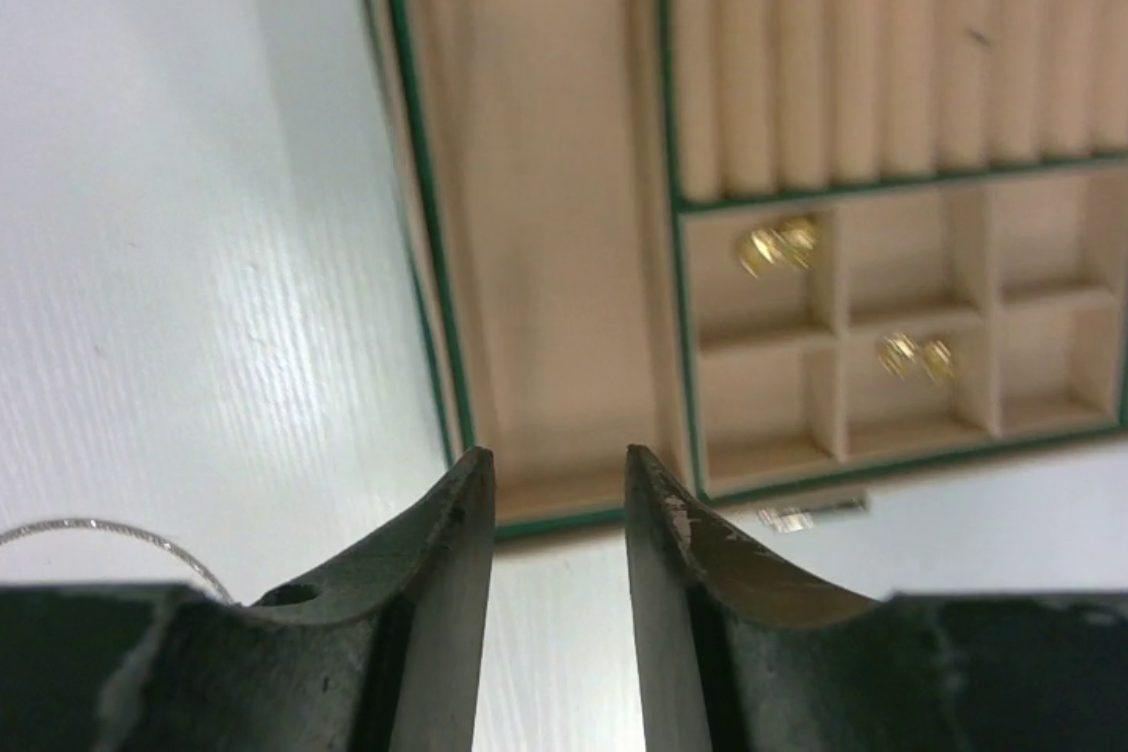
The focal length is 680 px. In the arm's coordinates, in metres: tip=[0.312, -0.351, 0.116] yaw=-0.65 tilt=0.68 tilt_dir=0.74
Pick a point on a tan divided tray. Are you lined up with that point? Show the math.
Tan divided tray: at (627, 129)
Spot straight below the gripper: (533, 398)
Offset right in the image ≈ 0.028 m
Offset up in the image ≈ 0.078 m
Image right, in the arm's axes = (cos(yaw), sin(yaw)) = (cos(-0.65), sin(-0.65)) = (0.796, -0.605)
Image up, in the arm's axes = (-sin(yaw), cos(yaw)) = (0.605, 0.796)
Move = offset right × image right + offset up × image up = 0.028 × (0.796, -0.605) + 0.078 × (0.605, 0.796) = (0.069, 0.045) m
Goal = tip + move = (0.312, -0.351) + (0.069, 0.045) = (0.381, -0.306) m
Distance to move = √(0.069² + 0.045²) = 0.082 m
Lined up (within 0.02 m)? 0.082 ≥ 0.02, so no
